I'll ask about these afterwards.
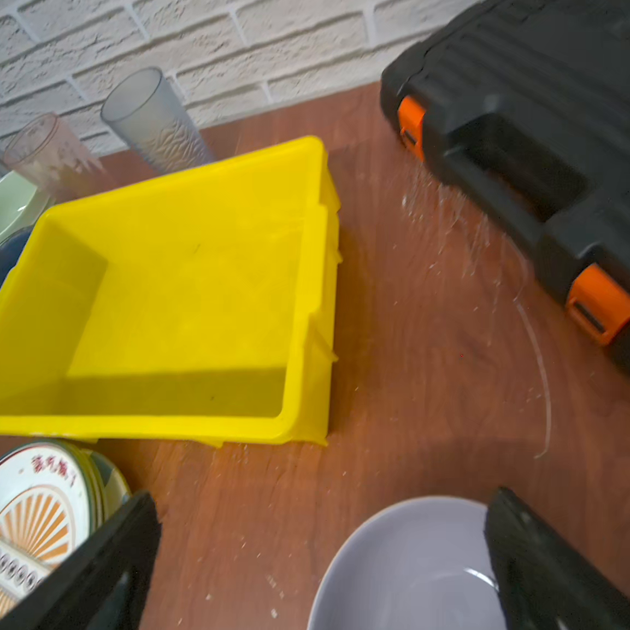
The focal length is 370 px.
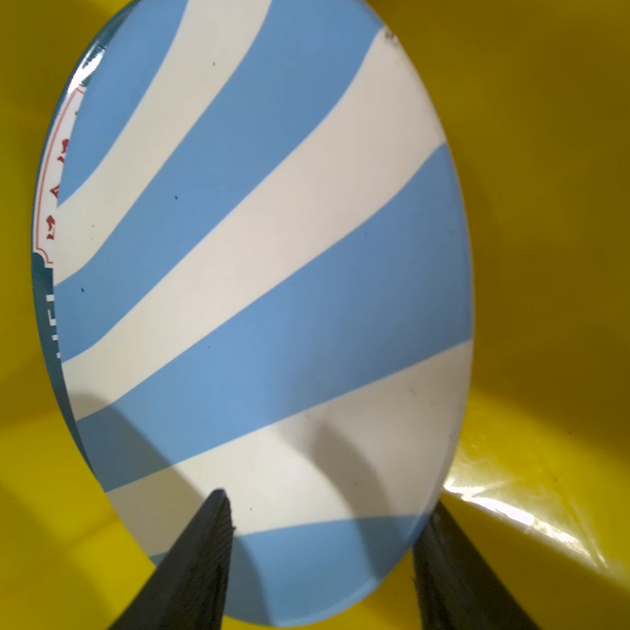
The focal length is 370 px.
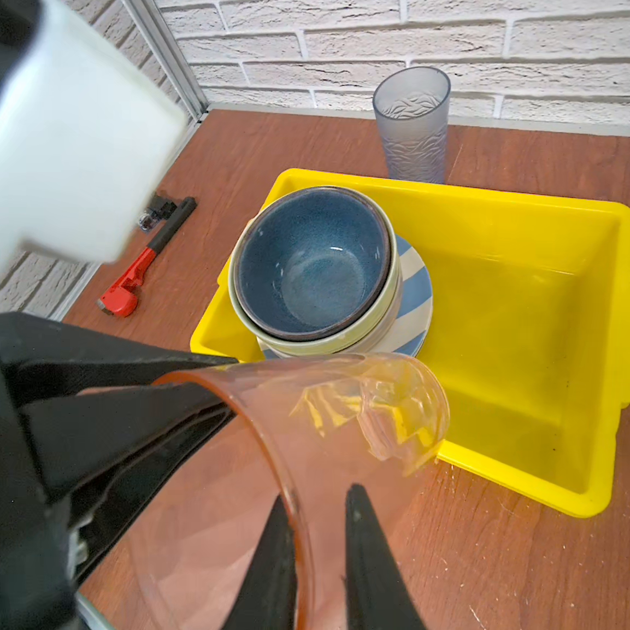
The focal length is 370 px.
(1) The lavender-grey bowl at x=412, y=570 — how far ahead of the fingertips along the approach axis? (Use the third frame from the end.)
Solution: about 0.077 m
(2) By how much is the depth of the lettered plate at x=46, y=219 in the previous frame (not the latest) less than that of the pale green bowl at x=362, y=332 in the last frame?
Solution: 0.122 m
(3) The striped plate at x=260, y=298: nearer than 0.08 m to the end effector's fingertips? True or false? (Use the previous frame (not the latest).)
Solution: true
